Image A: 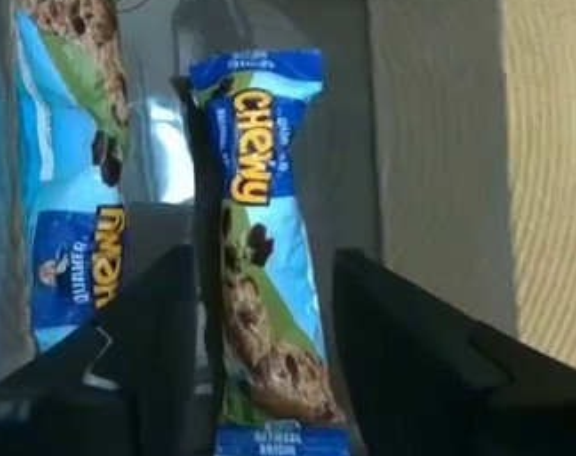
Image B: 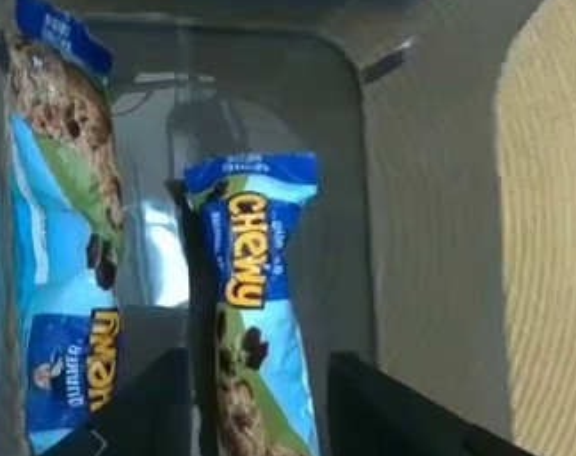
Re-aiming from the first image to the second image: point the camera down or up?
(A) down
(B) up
(B)
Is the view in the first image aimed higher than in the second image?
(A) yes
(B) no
(B)
